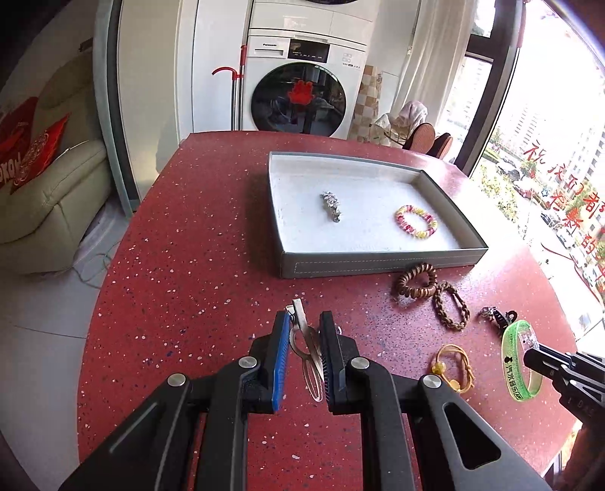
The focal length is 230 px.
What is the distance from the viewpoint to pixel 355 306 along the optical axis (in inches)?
8.38

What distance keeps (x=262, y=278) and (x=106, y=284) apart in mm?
175

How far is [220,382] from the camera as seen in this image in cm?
6.3

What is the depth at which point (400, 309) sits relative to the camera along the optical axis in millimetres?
217

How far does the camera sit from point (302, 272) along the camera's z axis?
8.55 inches

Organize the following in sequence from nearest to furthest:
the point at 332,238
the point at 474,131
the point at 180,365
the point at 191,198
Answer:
the point at 180,365, the point at 332,238, the point at 191,198, the point at 474,131

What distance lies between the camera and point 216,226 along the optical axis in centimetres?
25.8

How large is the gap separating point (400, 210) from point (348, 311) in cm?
18.6

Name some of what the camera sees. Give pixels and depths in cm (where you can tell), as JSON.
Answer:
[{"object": "silver-and-black clip", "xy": [497, 316], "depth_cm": 21.2}, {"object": "yellow cord bracelet", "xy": [454, 365]}, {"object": "brown coil bracelet", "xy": [416, 284]}, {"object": "pink-yellow bead bracelet", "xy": [416, 221]}, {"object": "green bangle", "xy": [517, 362]}, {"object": "braided bracelet", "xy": [451, 306]}]

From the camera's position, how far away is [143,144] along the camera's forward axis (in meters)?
0.73

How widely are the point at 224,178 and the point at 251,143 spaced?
0.15m

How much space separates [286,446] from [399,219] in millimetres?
296

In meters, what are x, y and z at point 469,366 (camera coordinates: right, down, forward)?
(0.163, 0.107, 0.170)

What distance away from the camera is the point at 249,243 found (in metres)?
0.25

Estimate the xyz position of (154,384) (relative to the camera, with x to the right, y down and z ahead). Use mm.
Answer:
(-119, 100, 136)

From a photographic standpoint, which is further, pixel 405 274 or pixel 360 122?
pixel 360 122

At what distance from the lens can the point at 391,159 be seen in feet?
1.59

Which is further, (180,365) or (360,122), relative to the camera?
(360,122)
